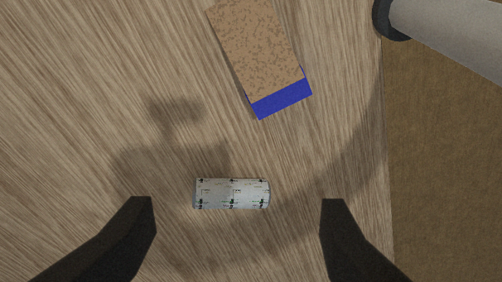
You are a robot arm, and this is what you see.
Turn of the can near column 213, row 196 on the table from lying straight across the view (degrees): 9 degrees
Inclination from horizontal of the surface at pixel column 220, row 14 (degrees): 26 degrees
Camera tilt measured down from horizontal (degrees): 54 degrees
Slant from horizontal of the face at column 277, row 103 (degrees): 0 degrees
